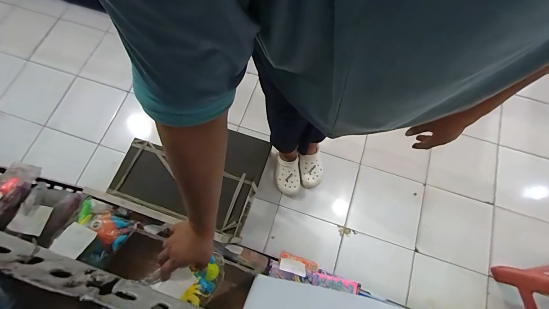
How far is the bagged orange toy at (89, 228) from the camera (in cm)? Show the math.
Endpoints: (49, 248), (141, 225)
Physical span ≈ 18.6 cm
Span in pixels = √((141 - 49)² + (248 - 225)²) = 95 px
Focal length ≈ 260 px
Depth = focal length × physical span / span in pixels = 260 × 18.6 / 95 = 50.9 cm
